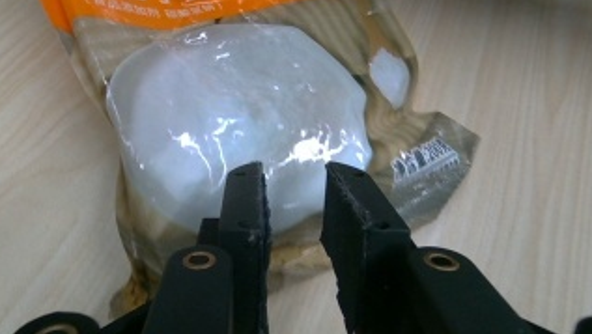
depth of the spot at pixel (140,157): 4.7 in.
straight-line distance the spot at pixel (353,267) to the spot at pixel (307,301): 2.6 in.
the spot at pixel (587,221) camera range: 7.2 in.
camera range to the spot at pixel (307,301): 5.6 in.
